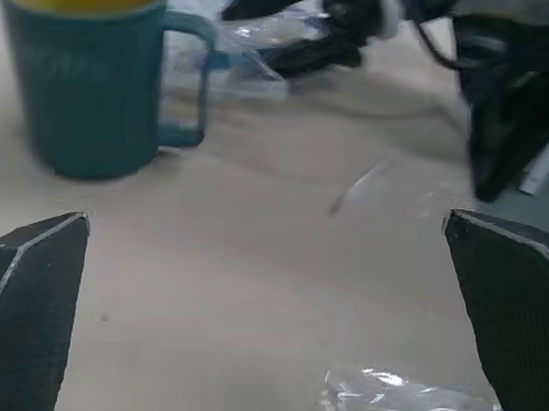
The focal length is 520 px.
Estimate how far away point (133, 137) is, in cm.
26.9
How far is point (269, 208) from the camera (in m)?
0.269
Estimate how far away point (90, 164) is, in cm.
26.8
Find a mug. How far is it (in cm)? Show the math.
Pixel: (85, 66)
Endpoints: (17, 82), (215, 35)
Span in the image = √((215 - 17)² + (82 - 35)²) = 204 px
Actual span ≈ 10.2 cm
Distance from the camera = focal length · actual span / span in the image = 520 · 10.2 / 204 = 26.0 cm
